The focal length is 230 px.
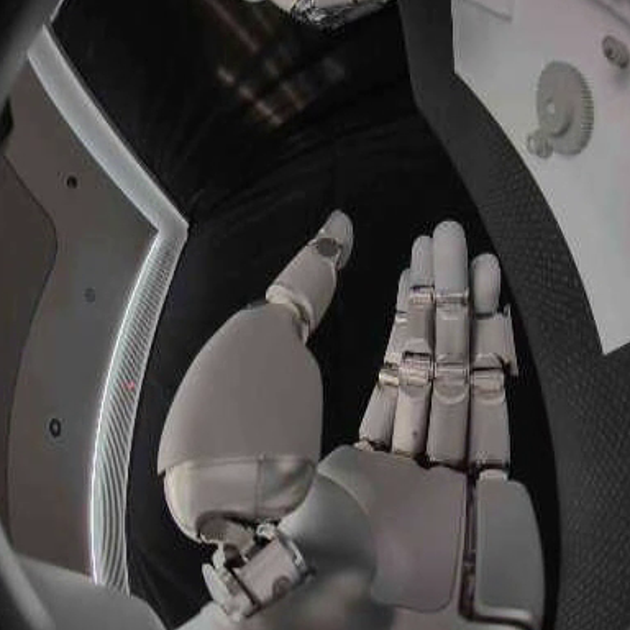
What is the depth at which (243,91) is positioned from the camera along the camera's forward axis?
94.1 centimetres

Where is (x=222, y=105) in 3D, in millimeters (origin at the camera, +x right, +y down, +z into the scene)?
(-548, -923, 1007)

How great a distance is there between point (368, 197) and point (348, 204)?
8.3 cm

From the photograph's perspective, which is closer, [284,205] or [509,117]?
[509,117]

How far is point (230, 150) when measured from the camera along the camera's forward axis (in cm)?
125.7

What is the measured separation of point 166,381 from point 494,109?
5.448 ft

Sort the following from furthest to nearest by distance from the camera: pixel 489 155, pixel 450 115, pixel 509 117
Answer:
1. pixel 450 115
2. pixel 489 155
3. pixel 509 117

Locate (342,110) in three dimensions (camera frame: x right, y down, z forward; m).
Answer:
(0.114, -0.862, 0.994)

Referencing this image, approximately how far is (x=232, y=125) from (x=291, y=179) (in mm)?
477

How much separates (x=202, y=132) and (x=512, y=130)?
1.539 m

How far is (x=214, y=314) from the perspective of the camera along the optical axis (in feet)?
3.669

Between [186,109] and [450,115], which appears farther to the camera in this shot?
[186,109]

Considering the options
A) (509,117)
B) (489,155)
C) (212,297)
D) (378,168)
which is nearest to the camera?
(509,117)

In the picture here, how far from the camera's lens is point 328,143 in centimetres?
108.2

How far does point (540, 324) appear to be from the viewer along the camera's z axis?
0.621ft

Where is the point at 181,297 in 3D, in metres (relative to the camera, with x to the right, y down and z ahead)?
(-0.934, -0.098, 1.429)

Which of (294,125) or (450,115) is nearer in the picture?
(450,115)

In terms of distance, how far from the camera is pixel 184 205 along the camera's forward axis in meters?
1.675

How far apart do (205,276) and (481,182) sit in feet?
4.587

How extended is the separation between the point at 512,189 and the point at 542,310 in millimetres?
132

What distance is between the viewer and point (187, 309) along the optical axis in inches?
52.17

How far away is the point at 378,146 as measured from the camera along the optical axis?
2.941 ft

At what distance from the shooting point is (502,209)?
24.3 cm
